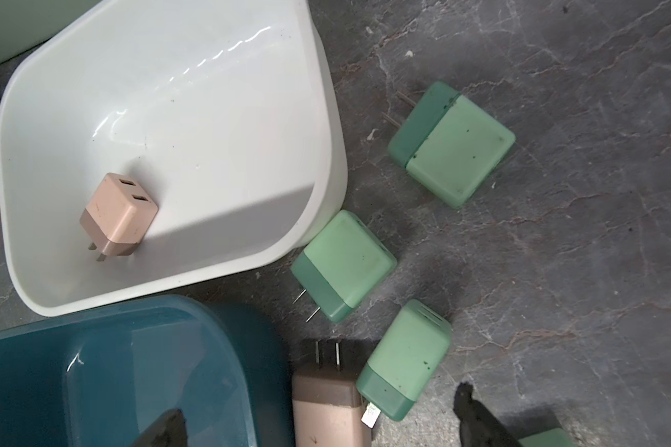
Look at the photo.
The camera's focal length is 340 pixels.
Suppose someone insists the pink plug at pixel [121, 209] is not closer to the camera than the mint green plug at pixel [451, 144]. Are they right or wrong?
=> right
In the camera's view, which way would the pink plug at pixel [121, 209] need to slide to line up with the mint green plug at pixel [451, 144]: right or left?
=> right
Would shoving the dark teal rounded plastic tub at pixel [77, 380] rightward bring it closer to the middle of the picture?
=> yes
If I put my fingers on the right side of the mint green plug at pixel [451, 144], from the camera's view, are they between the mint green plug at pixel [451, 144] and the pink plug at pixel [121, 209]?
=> no
